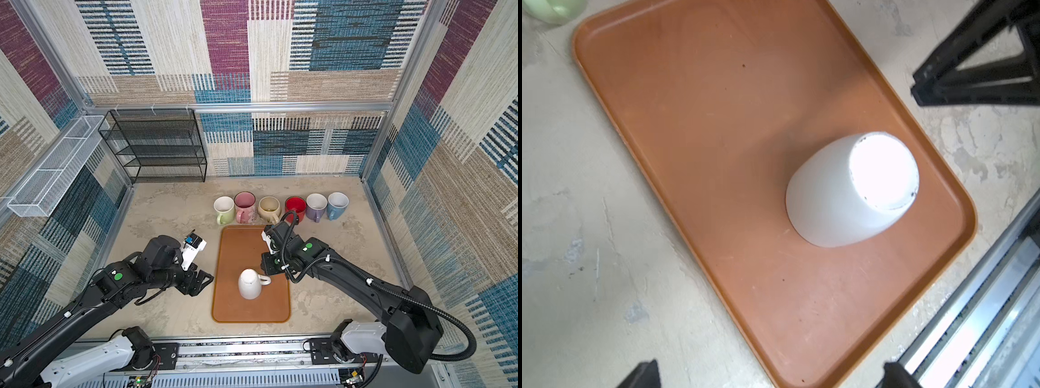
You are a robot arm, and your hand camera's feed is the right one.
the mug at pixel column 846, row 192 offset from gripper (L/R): right by 5.3 cm
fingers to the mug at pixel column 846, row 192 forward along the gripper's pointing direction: 11.5 cm
